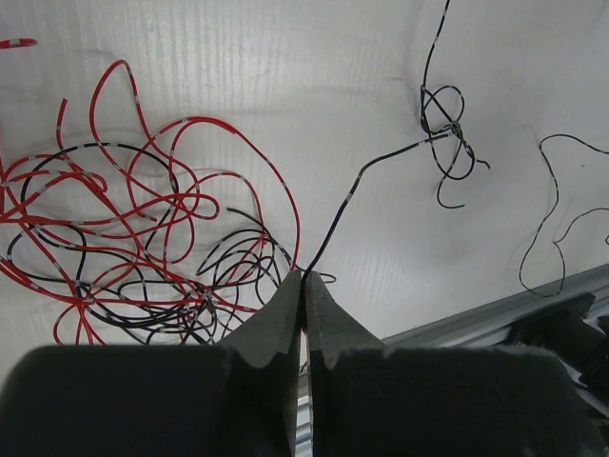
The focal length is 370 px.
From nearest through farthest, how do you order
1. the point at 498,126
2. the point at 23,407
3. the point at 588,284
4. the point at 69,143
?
the point at 23,407 < the point at 69,143 < the point at 498,126 < the point at 588,284

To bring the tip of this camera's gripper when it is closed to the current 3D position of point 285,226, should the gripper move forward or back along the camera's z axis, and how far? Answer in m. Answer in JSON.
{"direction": "forward", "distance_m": 0.085}

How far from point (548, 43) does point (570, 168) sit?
14.5 cm

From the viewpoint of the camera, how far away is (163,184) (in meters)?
0.187

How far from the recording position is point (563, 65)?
0.278 metres

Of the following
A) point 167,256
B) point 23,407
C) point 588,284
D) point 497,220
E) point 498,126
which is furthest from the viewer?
point 588,284

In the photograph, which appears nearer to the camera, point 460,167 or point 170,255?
point 170,255

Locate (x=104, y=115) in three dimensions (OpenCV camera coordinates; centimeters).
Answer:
(-8.5, -5.4, 16.1)

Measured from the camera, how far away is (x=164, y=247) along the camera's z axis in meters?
0.202

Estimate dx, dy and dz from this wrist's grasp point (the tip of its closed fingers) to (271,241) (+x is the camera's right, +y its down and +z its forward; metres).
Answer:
(-0.015, -0.015, 0.081)

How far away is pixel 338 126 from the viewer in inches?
8.53

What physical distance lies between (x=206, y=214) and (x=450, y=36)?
186 mm

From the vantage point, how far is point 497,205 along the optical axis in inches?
12.95

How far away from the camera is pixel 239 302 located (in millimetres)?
246

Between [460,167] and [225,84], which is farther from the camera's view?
[460,167]

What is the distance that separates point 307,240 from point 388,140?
0.085m

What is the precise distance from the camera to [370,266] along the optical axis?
290 millimetres

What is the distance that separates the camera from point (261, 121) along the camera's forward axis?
19.4cm

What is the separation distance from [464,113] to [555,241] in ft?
0.852

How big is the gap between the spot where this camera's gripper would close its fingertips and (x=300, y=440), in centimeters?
6.2

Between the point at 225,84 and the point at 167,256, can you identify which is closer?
the point at 225,84

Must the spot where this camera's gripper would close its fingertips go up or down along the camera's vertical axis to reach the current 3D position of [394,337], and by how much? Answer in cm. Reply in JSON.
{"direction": "down", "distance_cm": 8.0}

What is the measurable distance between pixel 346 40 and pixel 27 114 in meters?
0.154

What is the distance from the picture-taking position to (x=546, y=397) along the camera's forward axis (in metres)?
0.028

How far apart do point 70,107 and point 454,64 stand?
0.221 meters

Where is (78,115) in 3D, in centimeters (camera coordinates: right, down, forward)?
(-9.4, -5.3, 15.7)

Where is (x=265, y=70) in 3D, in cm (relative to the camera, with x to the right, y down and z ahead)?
(-1.6, -8.4, 18.3)
